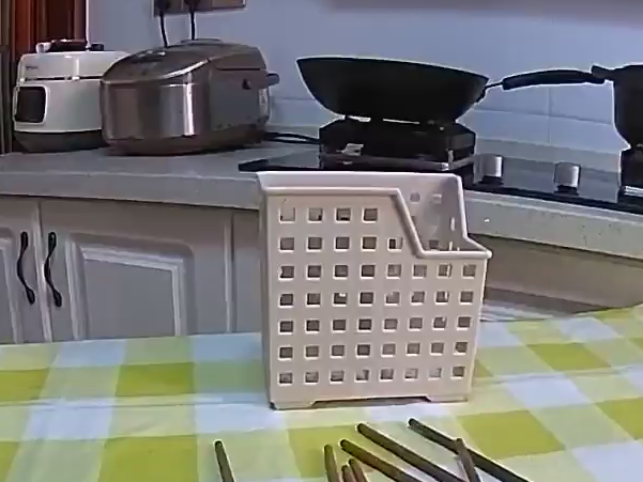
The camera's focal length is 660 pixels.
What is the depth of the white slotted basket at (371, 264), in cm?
42.9
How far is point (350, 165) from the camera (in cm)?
95.8
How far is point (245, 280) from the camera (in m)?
0.905
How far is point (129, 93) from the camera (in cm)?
110.5
